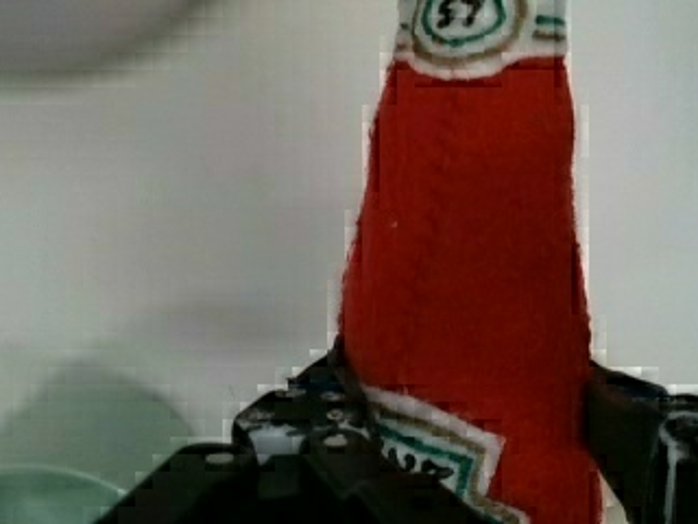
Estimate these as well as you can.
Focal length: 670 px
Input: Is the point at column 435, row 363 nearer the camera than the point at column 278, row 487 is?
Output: No.
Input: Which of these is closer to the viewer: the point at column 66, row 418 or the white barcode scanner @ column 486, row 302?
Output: This image doesn't seem to have a white barcode scanner in it.
